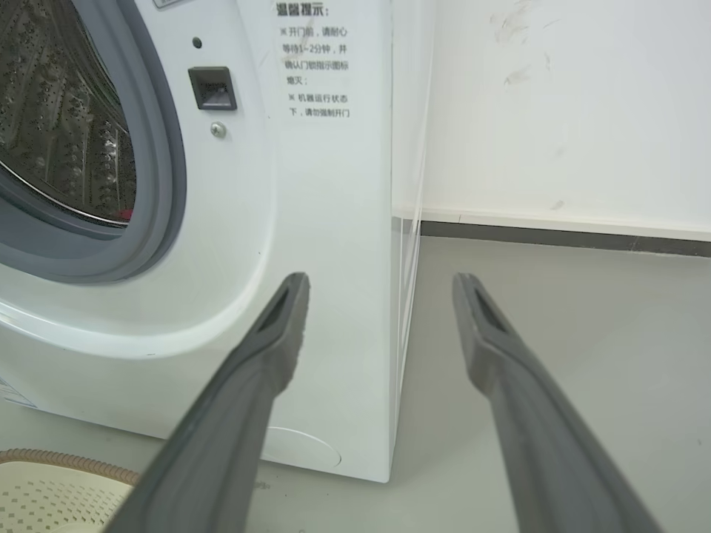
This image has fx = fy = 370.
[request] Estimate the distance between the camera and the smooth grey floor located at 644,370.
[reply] 22.3 inches
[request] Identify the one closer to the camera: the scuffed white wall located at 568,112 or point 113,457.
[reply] Point 113,457
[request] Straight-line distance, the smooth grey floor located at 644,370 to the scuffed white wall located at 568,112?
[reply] 19.0 inches
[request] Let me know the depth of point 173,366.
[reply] 14.2 inches
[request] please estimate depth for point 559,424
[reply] 2.5 inches
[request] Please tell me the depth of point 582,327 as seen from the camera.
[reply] 25.4 inches
